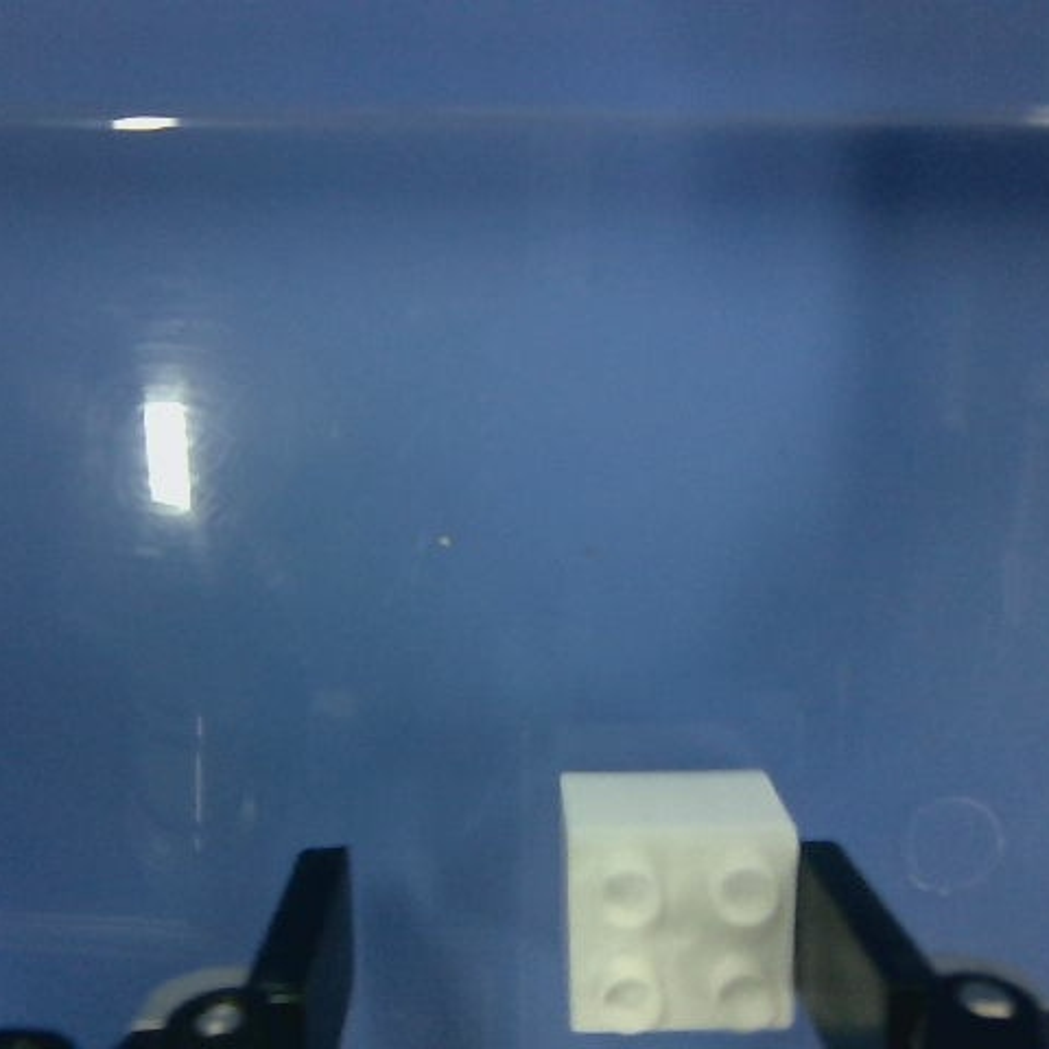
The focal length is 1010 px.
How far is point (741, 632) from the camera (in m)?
0.16
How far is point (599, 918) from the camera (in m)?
0.14
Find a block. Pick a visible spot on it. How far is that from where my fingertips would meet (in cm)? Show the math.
Where the fingertips would meet: at (565, 892), depth ≈ 16.0 cm
Block: at (682, 857), depth ≈ 14.1 cm
Forward = object depth − fingertip depth = 14.1 − 16.0 = -1.9 cm
Right of the fingertips ≈ 1.5 cm
Down from the fingertips ≈ -1.2 cm
Straight-line distance = √(forward² + right² + down²) = √((-1.9)² + 1.5² + (-1.2)²) = 2.7 cm
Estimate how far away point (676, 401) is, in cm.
15.0
